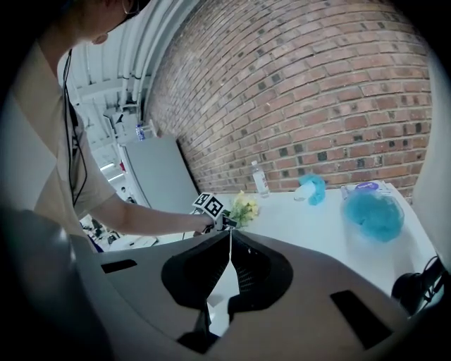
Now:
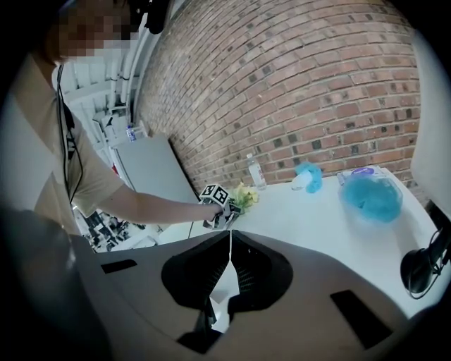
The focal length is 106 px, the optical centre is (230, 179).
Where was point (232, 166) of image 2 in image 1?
[236, 171]
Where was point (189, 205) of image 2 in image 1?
moved
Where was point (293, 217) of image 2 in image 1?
[292, 228]
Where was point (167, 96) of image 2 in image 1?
[177, 98]
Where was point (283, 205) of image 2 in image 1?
[284, 215]
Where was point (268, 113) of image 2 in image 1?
[275, 121]
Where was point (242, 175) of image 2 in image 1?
[246, 181]
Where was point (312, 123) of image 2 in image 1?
[319, 134]
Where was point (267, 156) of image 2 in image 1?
[272, 164]
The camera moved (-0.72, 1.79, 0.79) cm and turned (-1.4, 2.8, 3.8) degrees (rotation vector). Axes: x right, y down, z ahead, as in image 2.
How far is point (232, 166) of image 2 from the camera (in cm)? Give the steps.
Match in image 1: (236, 171)
Lens distortion: small
Corrected for the turn = (236, 171) rotated by (1.4, -2.8, -3.8) degrees = (230, 168)
Shift in x = 230 - 232 = -2 px, too small to triangulate
Depth by eye ≈ 75.1 cm
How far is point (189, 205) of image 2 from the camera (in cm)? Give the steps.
Match in image 1: it moved, so can't triangulate
Depth by eye ≈ 31.5 cm
